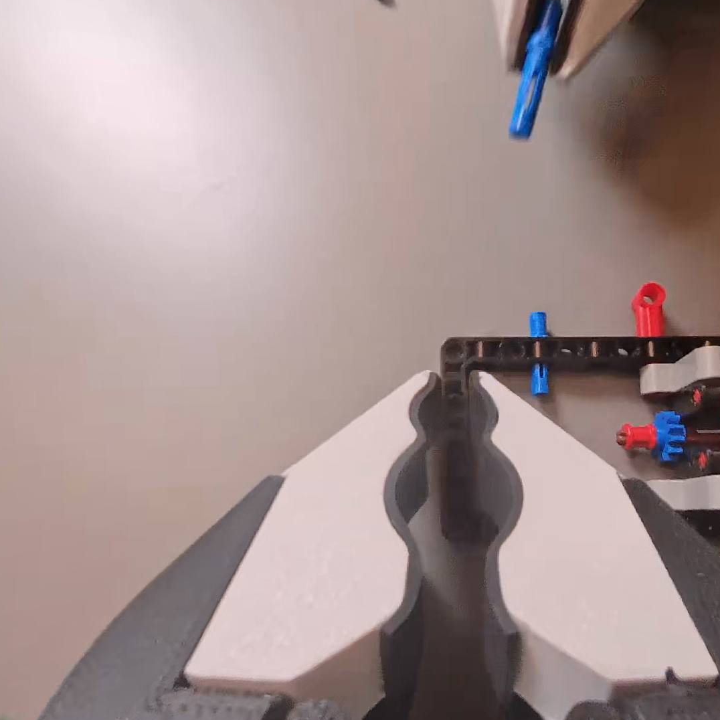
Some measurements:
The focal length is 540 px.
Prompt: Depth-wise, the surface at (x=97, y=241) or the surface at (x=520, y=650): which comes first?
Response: surface at (x=520, y=650)

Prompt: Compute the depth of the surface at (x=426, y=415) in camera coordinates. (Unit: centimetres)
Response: 12.0

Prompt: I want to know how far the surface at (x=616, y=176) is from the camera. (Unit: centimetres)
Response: 16.6

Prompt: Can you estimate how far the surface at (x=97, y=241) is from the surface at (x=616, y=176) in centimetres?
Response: 15.8

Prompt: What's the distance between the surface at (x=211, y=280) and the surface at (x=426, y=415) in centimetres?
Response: 8.4

